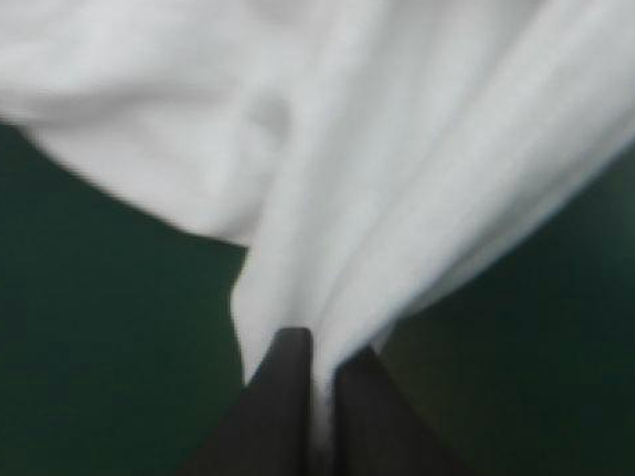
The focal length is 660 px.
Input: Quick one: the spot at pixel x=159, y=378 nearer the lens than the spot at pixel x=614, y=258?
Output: no
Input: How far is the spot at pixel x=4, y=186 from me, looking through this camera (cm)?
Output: 18.6 centimeters
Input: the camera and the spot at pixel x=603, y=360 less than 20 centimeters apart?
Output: yes
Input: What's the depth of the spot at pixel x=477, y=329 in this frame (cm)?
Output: 14.7 centimeters
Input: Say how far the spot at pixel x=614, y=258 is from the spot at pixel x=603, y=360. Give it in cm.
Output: 2.2 centimeters
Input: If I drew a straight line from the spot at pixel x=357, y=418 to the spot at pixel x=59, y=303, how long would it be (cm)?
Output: 12.7 centimeters
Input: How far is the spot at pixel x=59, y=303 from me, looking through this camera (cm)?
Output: 18.7 centimeters
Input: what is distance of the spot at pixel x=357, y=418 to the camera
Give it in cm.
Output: 8.7 centimeters
